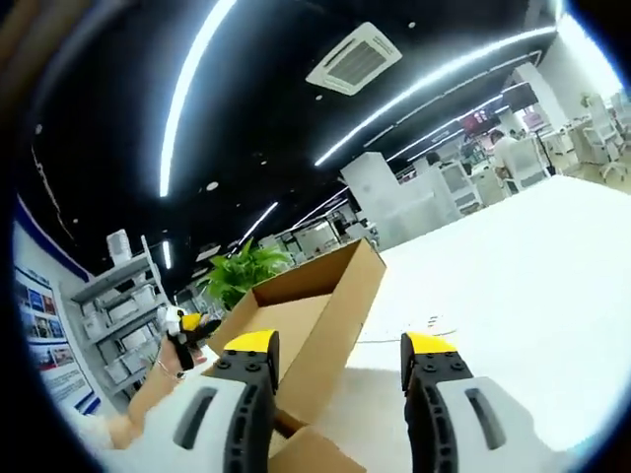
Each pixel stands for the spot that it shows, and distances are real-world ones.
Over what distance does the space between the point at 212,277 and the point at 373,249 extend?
724 mm

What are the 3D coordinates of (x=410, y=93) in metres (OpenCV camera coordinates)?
(1.345, -2.574, 2.768)

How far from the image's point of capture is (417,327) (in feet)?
0.926

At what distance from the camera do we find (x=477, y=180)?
6.404 ft

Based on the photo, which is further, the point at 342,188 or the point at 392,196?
the point at 342,188

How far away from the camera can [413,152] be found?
4417 mm

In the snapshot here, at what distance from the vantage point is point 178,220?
308.9 cm

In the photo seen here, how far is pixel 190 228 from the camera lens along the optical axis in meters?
3.619

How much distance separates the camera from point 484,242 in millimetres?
393

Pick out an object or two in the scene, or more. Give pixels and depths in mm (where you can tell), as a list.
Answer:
- shoe box [306, 315]: 237 mm
- white table [513, 266]

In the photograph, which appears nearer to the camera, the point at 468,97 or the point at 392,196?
the point at 392,196

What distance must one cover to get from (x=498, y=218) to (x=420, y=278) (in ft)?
1.026

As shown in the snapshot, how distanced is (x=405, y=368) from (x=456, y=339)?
175 mm

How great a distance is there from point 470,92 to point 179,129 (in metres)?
5.325

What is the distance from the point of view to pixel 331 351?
122mm

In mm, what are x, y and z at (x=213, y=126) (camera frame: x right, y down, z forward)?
(-1386, -1316, 1836)

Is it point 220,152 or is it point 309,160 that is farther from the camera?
point 309,160

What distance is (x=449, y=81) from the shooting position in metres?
2.633
